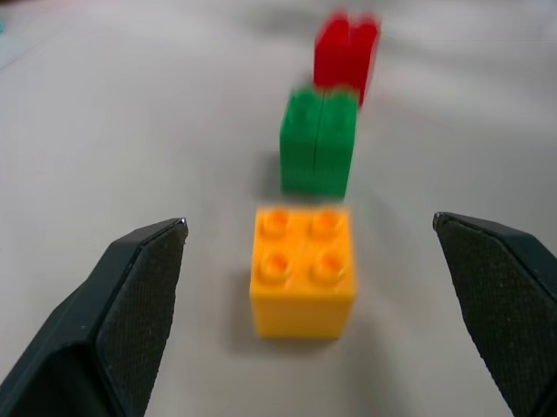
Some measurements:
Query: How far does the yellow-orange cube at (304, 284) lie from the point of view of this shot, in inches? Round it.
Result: Somewhere near 4 inches.
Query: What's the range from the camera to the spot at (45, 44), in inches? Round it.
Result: It's roughly 11 inches from the lens.
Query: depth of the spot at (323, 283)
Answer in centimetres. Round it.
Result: Approximately 10 centimetres.
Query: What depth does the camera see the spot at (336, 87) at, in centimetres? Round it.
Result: It's about 20 centimetres away.
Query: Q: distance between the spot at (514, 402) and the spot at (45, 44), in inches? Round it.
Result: Best guess: 14 inches.
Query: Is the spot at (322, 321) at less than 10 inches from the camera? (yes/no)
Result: Yes.
